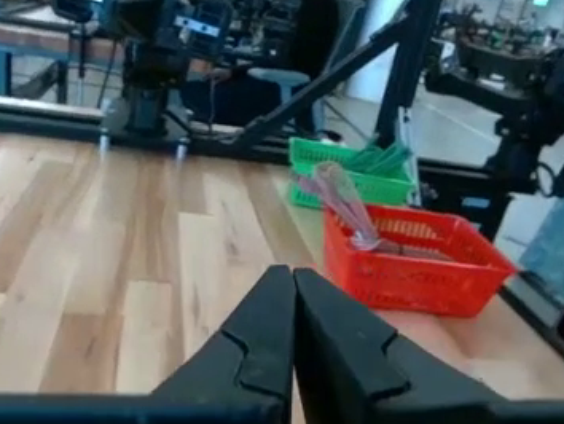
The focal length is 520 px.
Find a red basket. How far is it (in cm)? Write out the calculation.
Position in the image: (440, 286)
Endpoints: (325, 252), (515, 270)
Apparent size = √((515 − 325)² + (270 − 252)²) = 191 px
True size ≈ 16.4 cm
Distance from the camera = focal length × true size ÷ apparent size = 520 × 16.4 ÷ 191 = 44.6 cm
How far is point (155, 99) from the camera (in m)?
0.725
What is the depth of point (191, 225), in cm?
54.4
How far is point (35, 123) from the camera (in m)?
0.726
